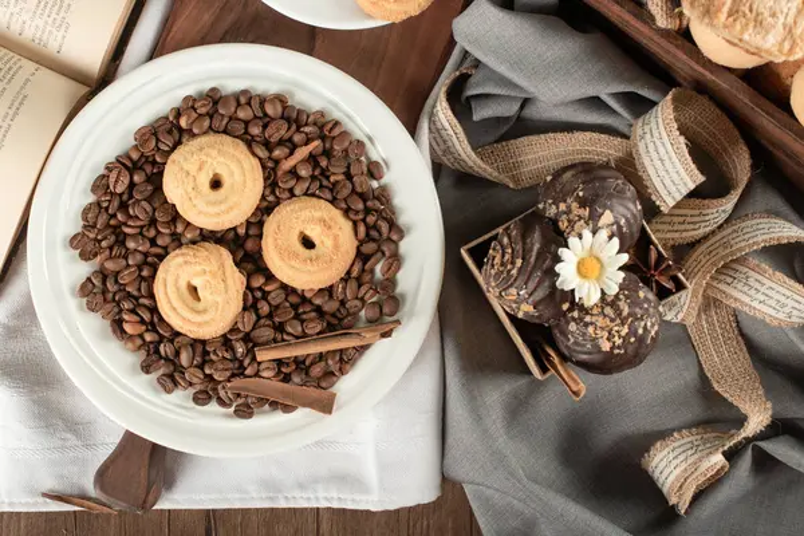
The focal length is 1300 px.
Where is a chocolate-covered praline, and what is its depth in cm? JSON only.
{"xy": [525, 270], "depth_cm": 60.7}
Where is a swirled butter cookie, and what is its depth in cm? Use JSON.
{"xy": [213, 181], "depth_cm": 65.7}
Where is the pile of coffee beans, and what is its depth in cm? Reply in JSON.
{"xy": [268, 302], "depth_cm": 66.3}
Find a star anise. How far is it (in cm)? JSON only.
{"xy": [657, 270], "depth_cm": 64.3}
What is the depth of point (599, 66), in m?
0.67
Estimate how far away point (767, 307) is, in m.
0.67
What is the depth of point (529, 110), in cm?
70.6
